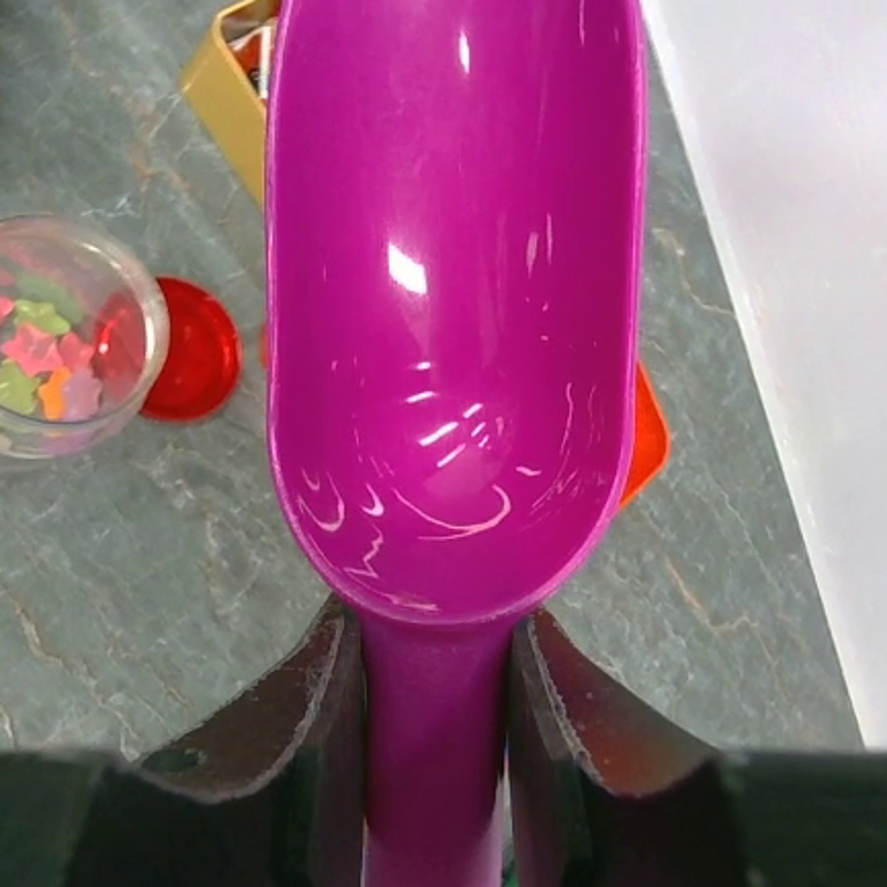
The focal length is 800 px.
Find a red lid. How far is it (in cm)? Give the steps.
Position in the image: (201, 367)
Opposite edges: (186, 420), (203, 292)
Apparent size = √((203 − 186)² + (420 − 292)²) = 129 px
True size ≈ 6.0 cm
Depth = focal length × true size ÷ apparent size = 800 × 6.0 ÷ 129 = 37.2 cm
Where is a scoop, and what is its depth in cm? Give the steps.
Position in the image: (457, 142)
Opposite edges: (277, 491), (619, 491)
Apparent size = 619 − 277 = 342 px
True size ≈ 5.6 cm
Depth = focal length × true size ÷ apparent size = 800 × 5.6 ÷ 342 = 13.1 cm
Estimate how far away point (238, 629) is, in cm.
38.4
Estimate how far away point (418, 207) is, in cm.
13.1
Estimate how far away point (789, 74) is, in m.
0.54
